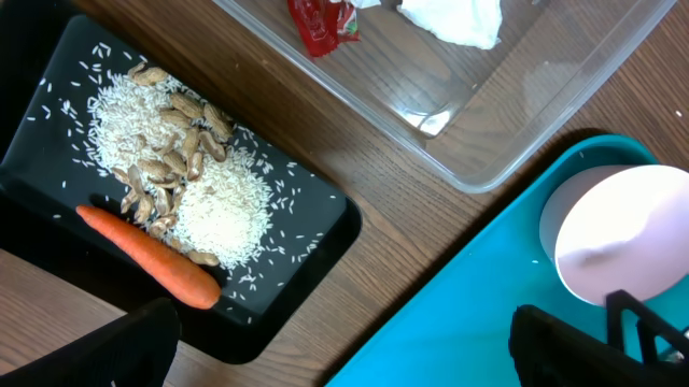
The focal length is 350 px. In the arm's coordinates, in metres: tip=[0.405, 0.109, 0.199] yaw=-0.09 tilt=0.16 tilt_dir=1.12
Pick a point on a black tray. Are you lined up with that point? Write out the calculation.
Black tray: at (48, 38)
Spot straight below the gripper: (331, 159)
Error right in the image ≈ -0.200 m
Error up in the image ≈ 0.090 m
Image right, in the arm's axes = (cos(yaw), sin(yaw)) = (cos(-0.09), sin(-0.09)) = (0.996, -0.090)
Image up, in the arm's axes = (-sin(yaw), cos(yaw)) = (0.090, 0.996)
Move = error right · image right + error up · image up = -0.200 · (0.996, -0.090) + 0.090 · (0.090, 0.996) = (-0.191, 0.108) m
New position = tip + move = (0.405, 0.109) + (-0.191, 0.108) = (0.214, 0.217) m
Length of the move = √((-0.191)² + 0.108²) = 0.219 m
Lined up (within 0.02 m)? 0.219 ≥ 0.02, so no
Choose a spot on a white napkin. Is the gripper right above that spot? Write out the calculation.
White napkin: at (463, 20)
Spot straight below the gripper: (331, 159)
Error right in the image ≈ 0.094 m
Error up in the image ≈ 0.105 m
Image right, in the arm's axes = (cos(yaw), sin(yaw)) = (cos(-0.09), sin(-0.09)) = (0.996, -0.090)
Image up, in the arm's axes = (-sin(yaw), cos(yaw)) = (0.090, 0.996)
Move = error right · image right + error up · image up = 0.094 · (0.996, -0.090) + 0.105 · (0.090, 0.996) = (0.103, 0.096) m
New position = tip + move = (0.405, 0.109) + (0.103, 0.096) = (0.508, 0.205) m
Length of the move = √(0.103² + 0.096²) = 0.141 m
Lined up (within 0.02 m)? 0.141 ≥ 0.02, so no
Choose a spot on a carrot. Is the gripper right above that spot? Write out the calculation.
Carrot: at (176, 272)
Spot straight below the gripper: (331, 159)
Error right in the image ≈ -0.130 m
Error up in the image ≈ -0.092 m
Image right, in the arm's axes = (cos(yaw), sin(yaw)) = (cos(-0.09), sin(-0.09)) = (0.996, -0.090)
Image up, in the arm's axes = (-sin(yaw), cos(yaw)) = (0.090, 0.996)
Move = error right · image right + error up · image up = -0.130 · (0.996, -0.090) + (-0.092) · (0.090, 0.996) = (-0.138, -0.080) m
New position = tip + move = (0.405, 0.109) + (-0.138, -0.080) = (0.267, 0.029) m
Length of the move = √((-0.138)² + (-0.080)²) = 0.160 m
Lined up (within 0.02 m)? 0.160 ≥ 0.02, so no
